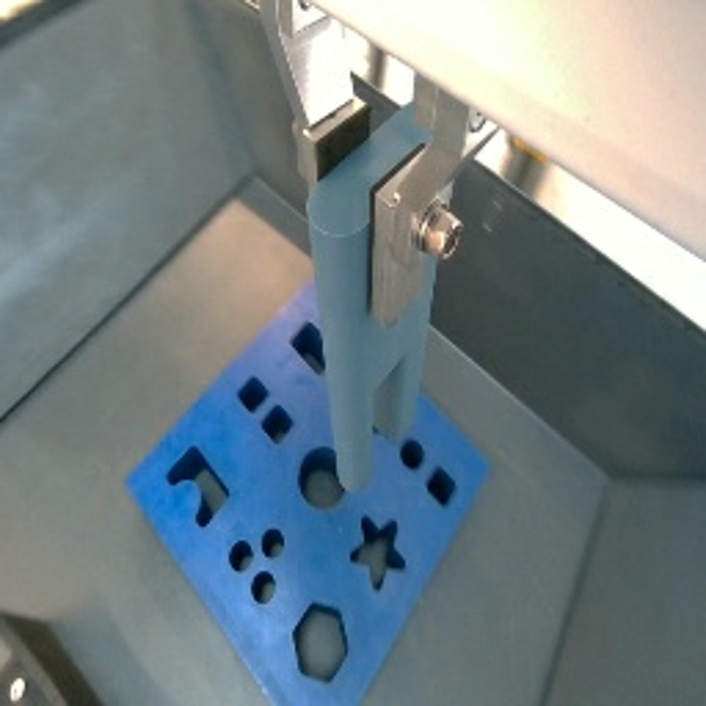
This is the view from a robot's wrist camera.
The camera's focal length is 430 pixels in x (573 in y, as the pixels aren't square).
The camera sees the point at [492, 202] at a depth of forty centimetres.
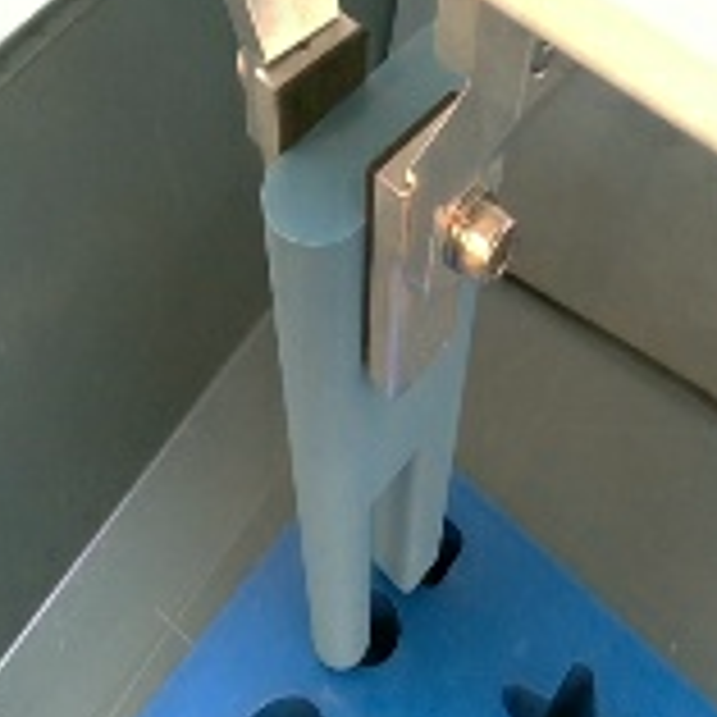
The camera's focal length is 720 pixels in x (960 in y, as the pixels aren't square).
The camera sees the point at [47, 107] at a depth of twenty-seven centimetres.
